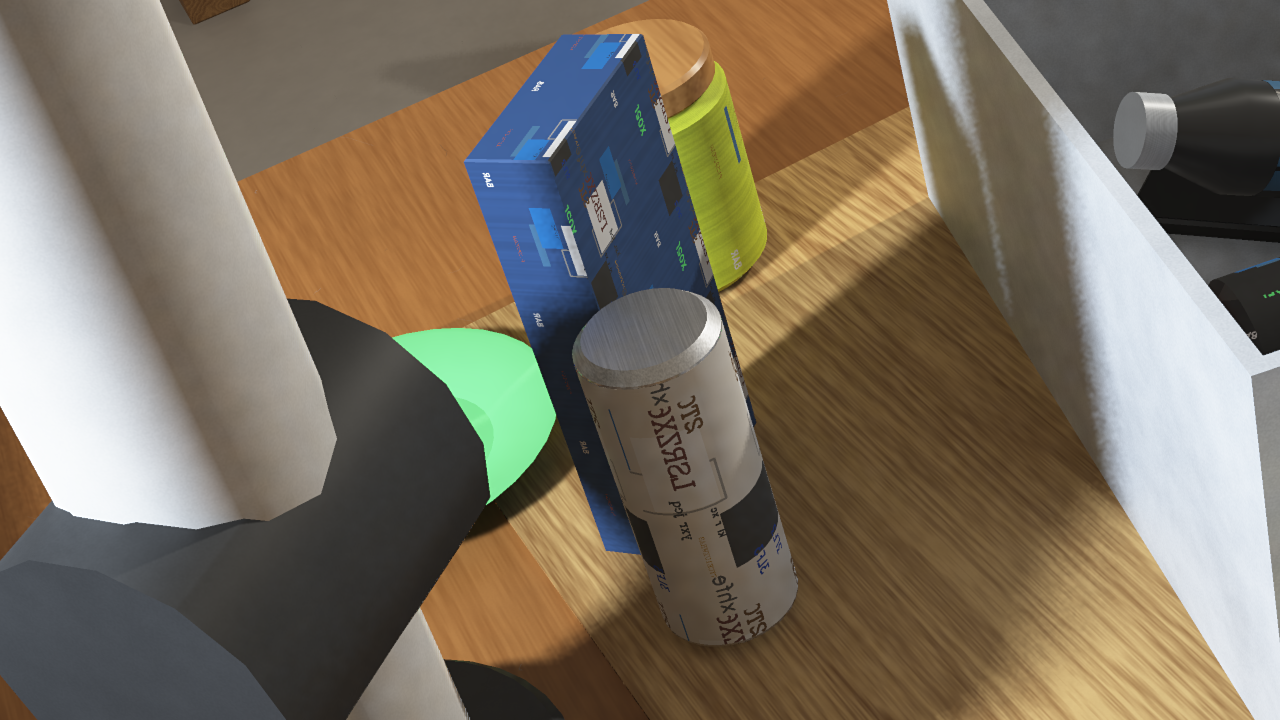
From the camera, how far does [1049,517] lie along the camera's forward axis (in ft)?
2.611

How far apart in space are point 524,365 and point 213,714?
0.354 metres

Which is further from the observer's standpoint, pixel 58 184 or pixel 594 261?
pixel 594 261

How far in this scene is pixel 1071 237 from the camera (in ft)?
2.383

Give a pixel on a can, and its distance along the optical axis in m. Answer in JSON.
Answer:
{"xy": [687, 464], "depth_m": 0.728}

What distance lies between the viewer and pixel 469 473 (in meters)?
0.661

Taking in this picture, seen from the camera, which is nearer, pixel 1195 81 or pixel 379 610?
pixel 379 610

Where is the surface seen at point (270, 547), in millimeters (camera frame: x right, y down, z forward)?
(-104, 53, 595)

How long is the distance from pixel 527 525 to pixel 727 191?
179 mm

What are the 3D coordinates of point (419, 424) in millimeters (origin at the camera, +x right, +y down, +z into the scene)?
(-67, 20, 642)

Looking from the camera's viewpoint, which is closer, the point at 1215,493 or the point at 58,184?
the point at 58,184

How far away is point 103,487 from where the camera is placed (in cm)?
58.0

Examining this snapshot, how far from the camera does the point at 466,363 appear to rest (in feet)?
3.122

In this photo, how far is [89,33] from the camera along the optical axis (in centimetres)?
51.3

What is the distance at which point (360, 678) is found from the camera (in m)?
0.622

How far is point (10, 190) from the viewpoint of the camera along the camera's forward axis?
0.520 m

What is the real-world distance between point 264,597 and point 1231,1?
562 millimetres

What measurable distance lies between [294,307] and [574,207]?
0.123 m
